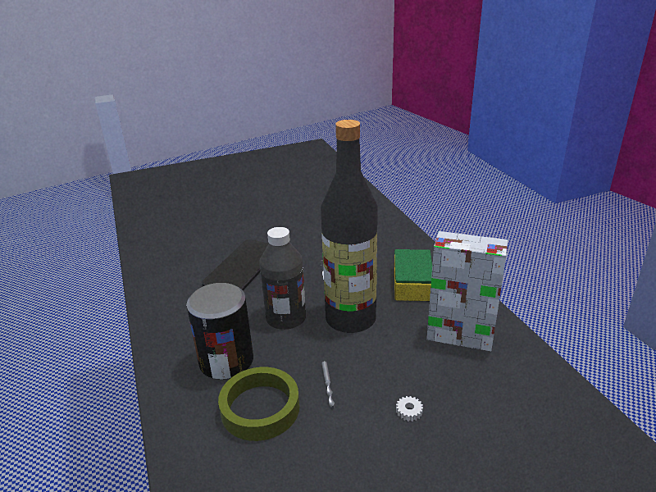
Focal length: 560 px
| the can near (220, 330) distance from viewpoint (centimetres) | 69.1 |
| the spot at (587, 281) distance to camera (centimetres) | 233.1 |
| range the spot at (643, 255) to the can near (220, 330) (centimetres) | 236.1 |
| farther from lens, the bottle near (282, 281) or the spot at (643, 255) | spot at (643, 255) |
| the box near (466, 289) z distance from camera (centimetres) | 72.9 |
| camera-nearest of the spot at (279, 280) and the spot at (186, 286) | spot at (279, 280) |
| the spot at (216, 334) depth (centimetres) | 69.3 |
